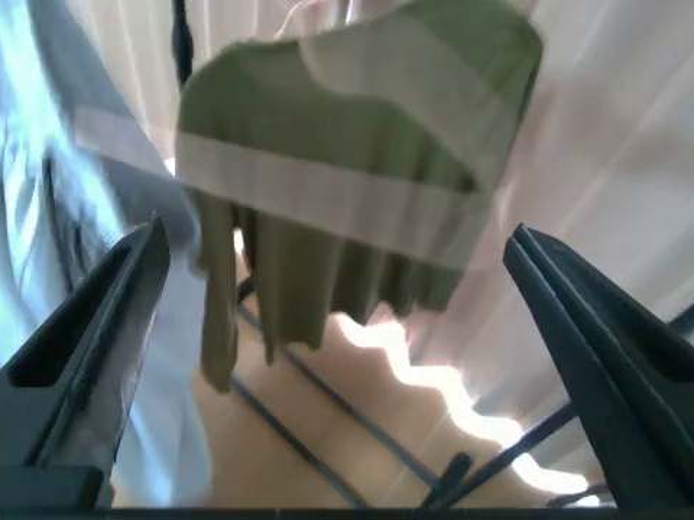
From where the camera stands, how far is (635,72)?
595 millimetres

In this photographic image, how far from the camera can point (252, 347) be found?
1193 mm

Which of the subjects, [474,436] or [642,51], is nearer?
[642,51]

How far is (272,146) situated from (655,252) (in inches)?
22.24

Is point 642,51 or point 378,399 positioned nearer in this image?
point 642,51

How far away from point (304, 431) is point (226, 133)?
2.585ft

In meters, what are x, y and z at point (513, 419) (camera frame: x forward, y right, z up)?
(1.148, 0.389, -0.376)

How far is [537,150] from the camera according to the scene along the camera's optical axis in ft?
2.380

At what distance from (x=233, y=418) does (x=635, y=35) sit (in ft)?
3.317

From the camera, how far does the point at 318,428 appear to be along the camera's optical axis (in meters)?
1.100

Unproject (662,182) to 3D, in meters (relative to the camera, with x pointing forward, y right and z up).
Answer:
(0.652, 0.409, 0.101)

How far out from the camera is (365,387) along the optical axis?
1.171 meters

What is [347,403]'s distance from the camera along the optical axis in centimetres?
114.3

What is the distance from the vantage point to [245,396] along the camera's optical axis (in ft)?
3.674

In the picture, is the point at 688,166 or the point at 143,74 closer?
the point at 688,166

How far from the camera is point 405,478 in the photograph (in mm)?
1065

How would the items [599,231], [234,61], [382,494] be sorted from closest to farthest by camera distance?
[234,61], [599,231], [382,494]

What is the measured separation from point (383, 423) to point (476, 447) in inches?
8.59

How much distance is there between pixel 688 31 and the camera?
54.3 centimetres

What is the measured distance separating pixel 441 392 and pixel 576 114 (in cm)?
74.4

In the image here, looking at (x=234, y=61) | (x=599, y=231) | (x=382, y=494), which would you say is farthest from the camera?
(x=382, y=494)

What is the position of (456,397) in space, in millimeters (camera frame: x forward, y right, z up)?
(1178, 261, -336)

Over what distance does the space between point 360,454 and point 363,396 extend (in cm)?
13.5
